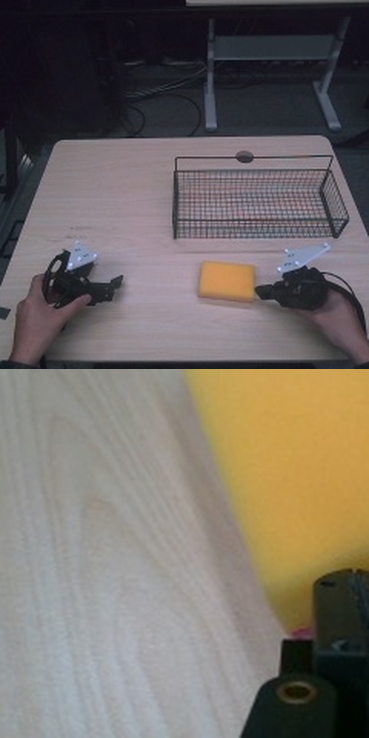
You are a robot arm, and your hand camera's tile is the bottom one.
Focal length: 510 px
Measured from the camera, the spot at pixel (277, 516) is 4.3 in away.
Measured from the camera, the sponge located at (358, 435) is 4.4 in away.
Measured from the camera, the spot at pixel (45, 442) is 7.7 in away.
